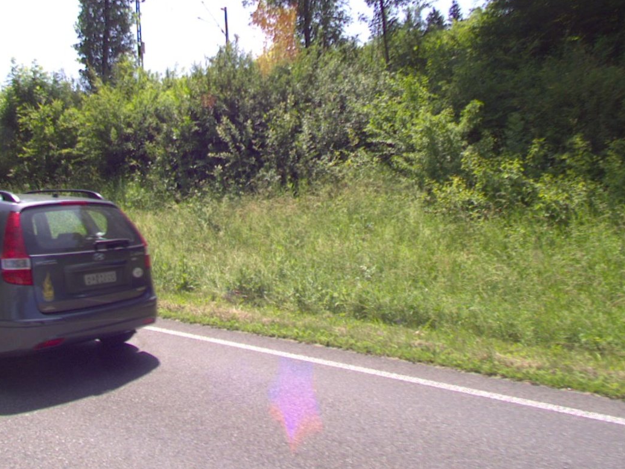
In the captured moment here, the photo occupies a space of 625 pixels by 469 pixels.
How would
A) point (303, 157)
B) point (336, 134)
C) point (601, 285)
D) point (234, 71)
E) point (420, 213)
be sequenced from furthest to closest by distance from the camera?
point (234, 71) → point (336, 134) → point (303, 157) → point (420, 213) → point (601, 285)

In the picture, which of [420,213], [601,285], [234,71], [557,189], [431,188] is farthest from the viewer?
[234,71]

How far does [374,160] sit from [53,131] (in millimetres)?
11808

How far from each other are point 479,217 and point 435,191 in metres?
0.86

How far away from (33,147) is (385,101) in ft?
42.6

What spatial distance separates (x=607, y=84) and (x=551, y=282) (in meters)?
6.52

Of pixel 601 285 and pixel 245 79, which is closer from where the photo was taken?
pixel 601 285

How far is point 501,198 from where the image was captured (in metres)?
10.5

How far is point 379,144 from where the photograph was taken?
53.3ft

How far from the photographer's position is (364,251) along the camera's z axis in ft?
35.1

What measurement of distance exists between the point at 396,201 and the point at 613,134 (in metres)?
4.15

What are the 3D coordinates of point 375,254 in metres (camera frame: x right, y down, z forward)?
(1.05, 0.32, 10.87)

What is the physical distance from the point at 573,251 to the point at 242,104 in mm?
9844

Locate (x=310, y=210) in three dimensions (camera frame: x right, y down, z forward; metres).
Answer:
(-0.08, -0.52, 13.40)

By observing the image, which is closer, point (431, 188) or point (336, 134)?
point (431, 188)

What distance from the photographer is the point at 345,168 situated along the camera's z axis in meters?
14.5

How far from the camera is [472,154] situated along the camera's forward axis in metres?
12.3

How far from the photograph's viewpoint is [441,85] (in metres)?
16.7

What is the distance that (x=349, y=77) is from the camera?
17.7 metres

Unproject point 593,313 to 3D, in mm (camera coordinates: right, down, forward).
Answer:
(3455, 942, 8370)

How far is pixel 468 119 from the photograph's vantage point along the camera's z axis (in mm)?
13194

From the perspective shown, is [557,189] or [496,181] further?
[496,181]

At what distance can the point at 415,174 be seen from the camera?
14875 mm
